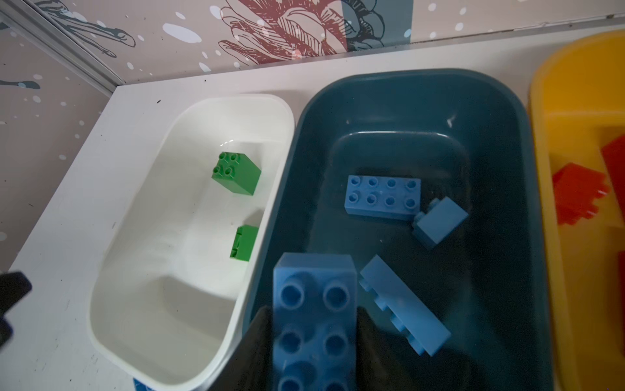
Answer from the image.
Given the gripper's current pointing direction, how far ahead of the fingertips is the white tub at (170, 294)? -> Estimated 4.5 in.
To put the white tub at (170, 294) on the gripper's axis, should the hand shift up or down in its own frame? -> Shift down.
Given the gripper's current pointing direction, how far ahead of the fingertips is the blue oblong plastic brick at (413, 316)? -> Estimated 1.4 in.
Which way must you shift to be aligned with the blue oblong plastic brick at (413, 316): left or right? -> My answer: right.
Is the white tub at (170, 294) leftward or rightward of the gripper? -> For the white tub at (170, 294), it's left.
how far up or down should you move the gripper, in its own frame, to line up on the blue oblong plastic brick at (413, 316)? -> The gripper should go 2.0 in down.
